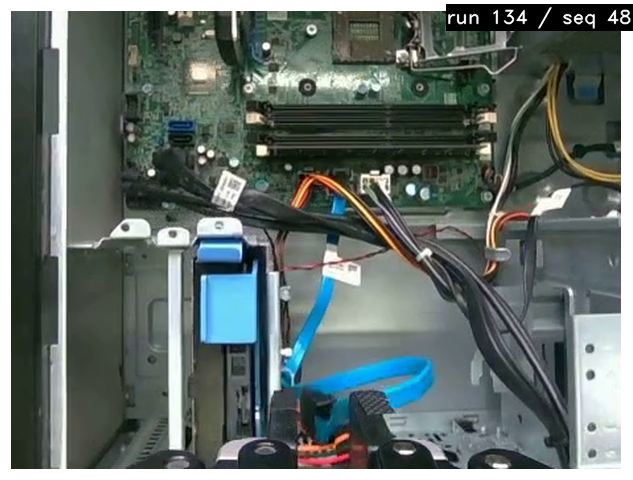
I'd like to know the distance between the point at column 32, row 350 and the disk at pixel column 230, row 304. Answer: 2.8 inches
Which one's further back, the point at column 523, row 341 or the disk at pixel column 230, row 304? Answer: the point at column 523, row 341
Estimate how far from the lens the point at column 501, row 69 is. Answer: 13.0 inches
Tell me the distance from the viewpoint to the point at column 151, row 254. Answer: 13.7 inches
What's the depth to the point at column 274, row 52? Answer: 13.4 inches
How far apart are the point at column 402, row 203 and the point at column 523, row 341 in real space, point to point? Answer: 4.8 inches
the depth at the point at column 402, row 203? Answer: 13.7 inches
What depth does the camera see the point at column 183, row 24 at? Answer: 13.1 inches
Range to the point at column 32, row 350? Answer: 7.1 inches
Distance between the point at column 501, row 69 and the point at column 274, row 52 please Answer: 5.7 inches
